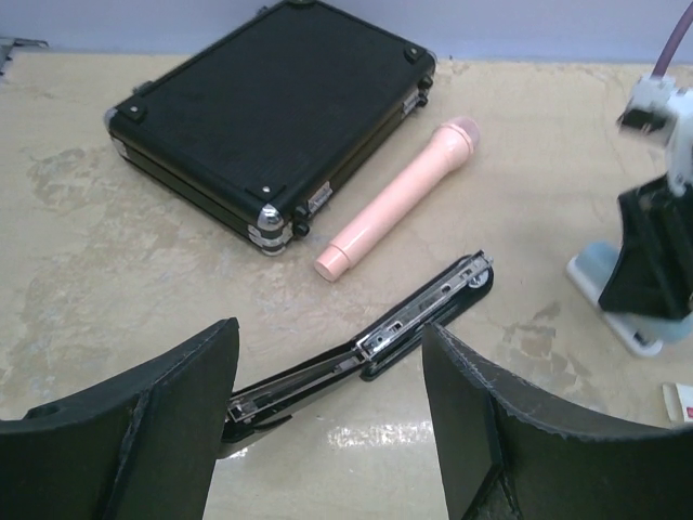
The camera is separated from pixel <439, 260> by 40cm.
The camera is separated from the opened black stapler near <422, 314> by 34cm.
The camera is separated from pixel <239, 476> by 30cm.
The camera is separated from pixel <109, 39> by 54cm.
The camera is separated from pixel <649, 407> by 34cm.
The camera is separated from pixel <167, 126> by 38cm.
